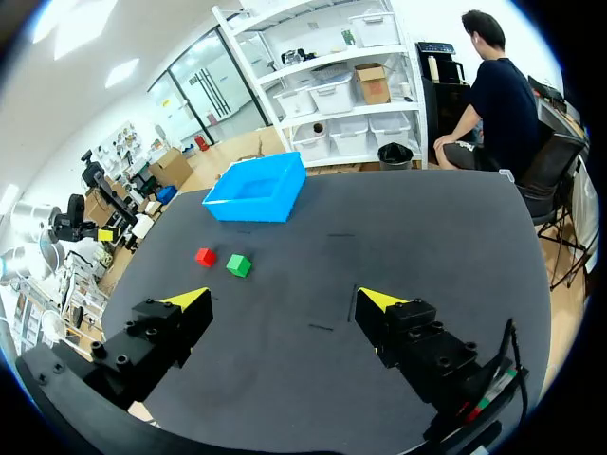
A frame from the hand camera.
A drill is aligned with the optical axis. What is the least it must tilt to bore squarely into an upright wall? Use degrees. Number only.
45
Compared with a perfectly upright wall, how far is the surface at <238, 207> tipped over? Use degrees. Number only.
5
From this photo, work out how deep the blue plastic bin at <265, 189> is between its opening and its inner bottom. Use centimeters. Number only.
7.1
